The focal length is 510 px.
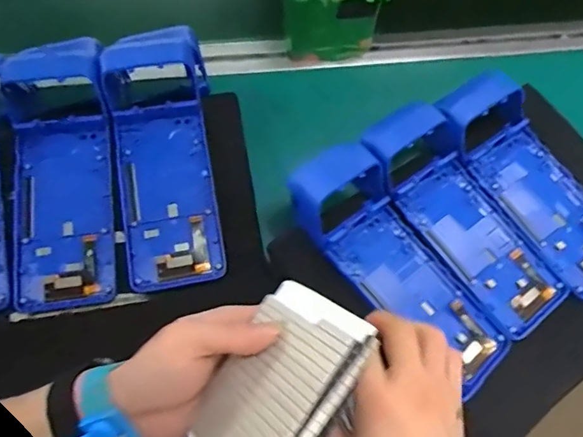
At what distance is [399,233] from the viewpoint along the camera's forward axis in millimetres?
453

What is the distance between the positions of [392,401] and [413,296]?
0.426 feet

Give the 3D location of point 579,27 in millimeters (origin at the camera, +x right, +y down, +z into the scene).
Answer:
(336, -222, 577)

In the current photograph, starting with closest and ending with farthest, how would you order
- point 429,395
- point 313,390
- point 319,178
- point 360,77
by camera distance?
point 313,390, point 429,395, point 319,178, point 360,77

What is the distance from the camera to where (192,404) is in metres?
0.33

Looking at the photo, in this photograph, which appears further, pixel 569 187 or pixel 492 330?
pixel 569 187

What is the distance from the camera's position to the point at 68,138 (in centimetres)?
47.3

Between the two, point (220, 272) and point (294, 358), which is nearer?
point (294, 358)

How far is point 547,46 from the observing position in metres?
0.58

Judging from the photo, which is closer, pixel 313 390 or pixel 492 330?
pixel 313 390

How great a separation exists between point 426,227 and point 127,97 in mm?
311

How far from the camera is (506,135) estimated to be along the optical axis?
1.643 feet

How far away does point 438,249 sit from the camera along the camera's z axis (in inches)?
17.89

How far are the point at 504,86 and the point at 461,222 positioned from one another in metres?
0.14

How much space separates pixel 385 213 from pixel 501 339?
0.15m

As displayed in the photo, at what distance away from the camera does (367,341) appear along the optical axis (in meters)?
0.28

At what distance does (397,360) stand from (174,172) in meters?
0.26

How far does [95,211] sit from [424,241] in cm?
29.4

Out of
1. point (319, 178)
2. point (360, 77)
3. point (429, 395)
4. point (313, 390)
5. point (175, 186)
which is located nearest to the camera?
point (313, 390)

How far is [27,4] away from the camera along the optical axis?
790 mm

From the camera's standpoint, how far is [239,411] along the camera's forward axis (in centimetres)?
30.5

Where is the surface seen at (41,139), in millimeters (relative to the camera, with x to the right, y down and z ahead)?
(-228, -72, 471)

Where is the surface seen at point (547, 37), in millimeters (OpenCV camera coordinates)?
(298, -210, 577)
